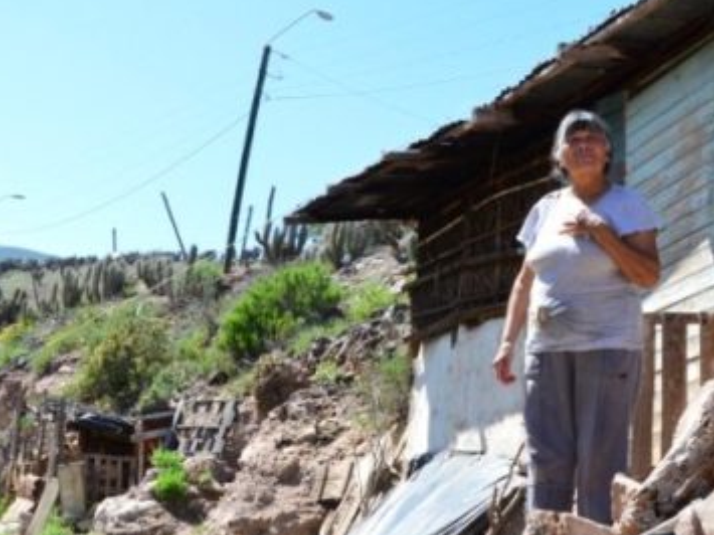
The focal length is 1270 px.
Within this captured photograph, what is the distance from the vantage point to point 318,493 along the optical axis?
14.1 metres

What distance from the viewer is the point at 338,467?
47.1 feet

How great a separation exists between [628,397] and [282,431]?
1206cm

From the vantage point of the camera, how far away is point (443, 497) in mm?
9073

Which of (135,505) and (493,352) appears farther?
(135,505)

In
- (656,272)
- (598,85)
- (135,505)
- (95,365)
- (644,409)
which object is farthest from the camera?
(95,365)

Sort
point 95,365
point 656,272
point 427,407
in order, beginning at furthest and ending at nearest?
point 95,365 → point 427,407 → point 656,272

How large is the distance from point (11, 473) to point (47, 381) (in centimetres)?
714

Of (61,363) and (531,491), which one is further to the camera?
(61,363)

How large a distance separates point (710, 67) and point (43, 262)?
4050 cm

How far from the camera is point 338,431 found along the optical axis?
16361 millimetres

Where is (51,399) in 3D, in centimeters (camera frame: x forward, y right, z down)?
(2338, -554, 240)

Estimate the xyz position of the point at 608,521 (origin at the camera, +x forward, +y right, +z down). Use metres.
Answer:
(4.92, 0.99, 1.00)

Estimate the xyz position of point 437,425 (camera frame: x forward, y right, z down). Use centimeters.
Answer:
(1166, 74, 146)

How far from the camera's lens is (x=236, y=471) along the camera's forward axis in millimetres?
17692

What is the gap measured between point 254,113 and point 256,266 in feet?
14.9

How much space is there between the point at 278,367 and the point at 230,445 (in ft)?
4.72

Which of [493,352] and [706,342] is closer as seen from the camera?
[706,342]

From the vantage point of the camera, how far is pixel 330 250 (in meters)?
30.6

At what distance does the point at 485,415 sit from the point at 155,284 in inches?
1029

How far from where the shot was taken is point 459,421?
11117 millimetres

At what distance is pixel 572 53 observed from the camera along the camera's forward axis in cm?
838

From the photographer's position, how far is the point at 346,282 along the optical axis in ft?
92.0
